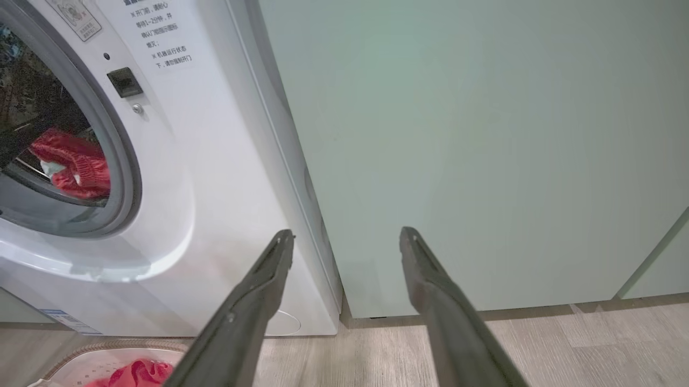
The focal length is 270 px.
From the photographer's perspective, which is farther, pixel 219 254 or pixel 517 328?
pixel 517 328

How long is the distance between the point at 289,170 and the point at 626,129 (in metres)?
0.304

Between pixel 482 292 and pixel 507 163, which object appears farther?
pixel 482 292

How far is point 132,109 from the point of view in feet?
0.751

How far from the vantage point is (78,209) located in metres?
0.356

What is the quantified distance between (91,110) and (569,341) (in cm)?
72.6

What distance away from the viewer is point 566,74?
189mm

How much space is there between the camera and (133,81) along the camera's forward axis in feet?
0.704

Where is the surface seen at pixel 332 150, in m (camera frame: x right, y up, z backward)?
(-0.010, 0.040, -0.236)

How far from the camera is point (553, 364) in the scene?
40.8 cm

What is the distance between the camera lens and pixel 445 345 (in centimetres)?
6.5

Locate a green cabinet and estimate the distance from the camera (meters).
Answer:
(457, 135), 0.222 meters

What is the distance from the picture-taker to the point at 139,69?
20.9 centimetres

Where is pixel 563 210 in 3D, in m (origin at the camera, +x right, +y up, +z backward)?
(0.235, -0.017, -0.274)

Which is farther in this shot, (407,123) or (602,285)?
(602,285)

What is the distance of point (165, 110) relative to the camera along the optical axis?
0.692 ft

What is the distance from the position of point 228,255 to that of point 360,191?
0.196 metres

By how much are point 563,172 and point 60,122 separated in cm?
52.0
